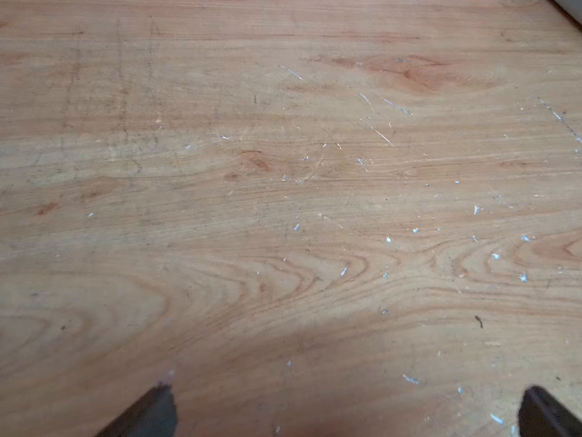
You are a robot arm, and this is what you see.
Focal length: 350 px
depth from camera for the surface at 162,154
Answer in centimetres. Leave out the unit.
23.0
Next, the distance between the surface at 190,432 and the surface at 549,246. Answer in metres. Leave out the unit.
0.207
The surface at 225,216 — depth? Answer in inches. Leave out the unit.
8.0
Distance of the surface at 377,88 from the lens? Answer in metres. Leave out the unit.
0.275
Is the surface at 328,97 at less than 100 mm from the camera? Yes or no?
no
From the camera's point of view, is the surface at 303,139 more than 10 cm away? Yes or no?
yes
